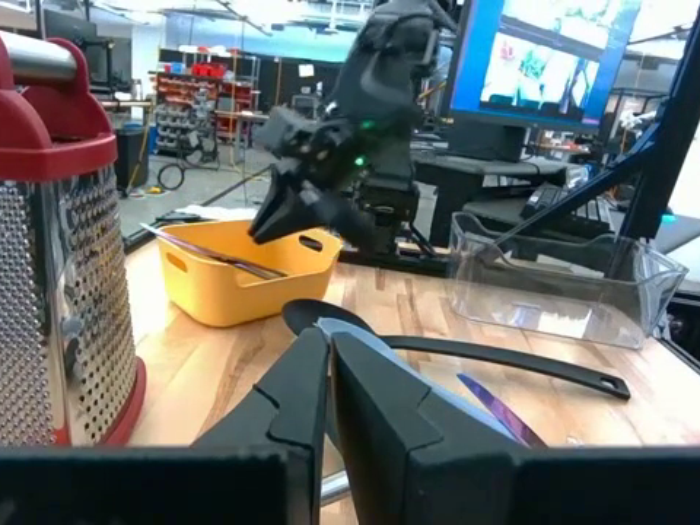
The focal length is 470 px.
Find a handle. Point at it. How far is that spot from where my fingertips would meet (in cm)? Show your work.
Where the fingertips would meet: pixel (329, 349), depth ~ 11.0 cm
Handle: pixel (43, 63), depth ~ 26.8 cm
Ahead = object depth - fingertip depth = 26.8 - 11.0 = 15.8 cm
Right of the fingertips ~ -14.9 cm
Down from the fingertips ~ -13.6 cm
Total distance = sqrt(ahead**2 + right**2 + down**2) = sqrt(15.8**2 + (-14.9)**2 + (-13.6)**2) = 25.6 cm
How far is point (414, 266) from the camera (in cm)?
75.2
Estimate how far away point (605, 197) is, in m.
0.74
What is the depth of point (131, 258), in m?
0.67
